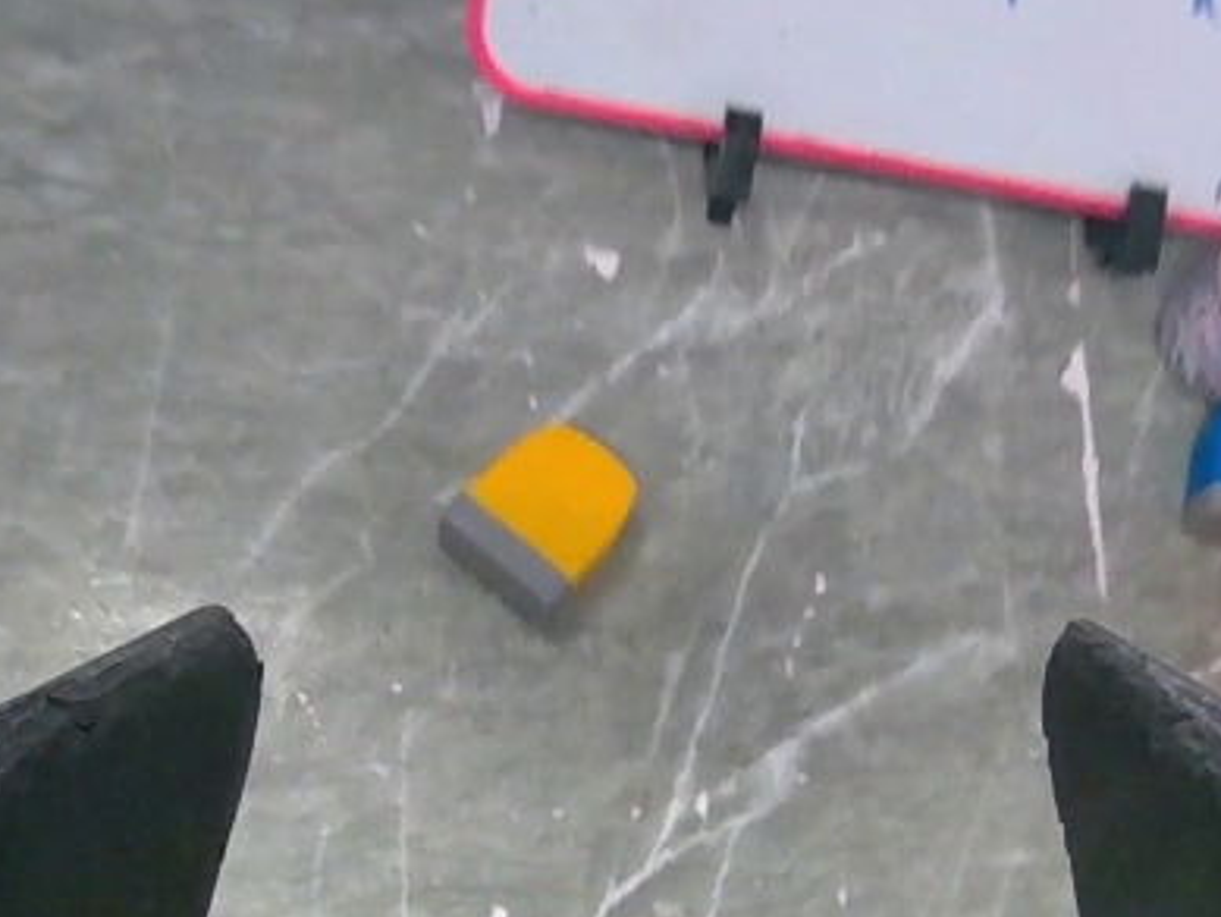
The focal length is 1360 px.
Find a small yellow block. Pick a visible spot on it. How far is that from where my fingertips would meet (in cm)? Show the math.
Where the fingertips would meet: pixel (644, 639), depth ~ 14.9 cm
Small yellow block: pixel (532, 526), depth ~ 40.3 cm
Forward = object depth - fingertip depth = 40.3 - 14.9 = 25.4 cm
Right of the fingertips ~ -4.4 cm
Down from the fingertips ~ -0.4 cm
Total distance = sqrt(forward**2 + right**2 + down**2) = sqrt(25.4**2 + (-4.4)**2 + (-0.4)**2) = 25.8 cm
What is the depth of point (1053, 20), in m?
0.465
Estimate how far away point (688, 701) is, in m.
0.413
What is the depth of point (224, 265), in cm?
44.2
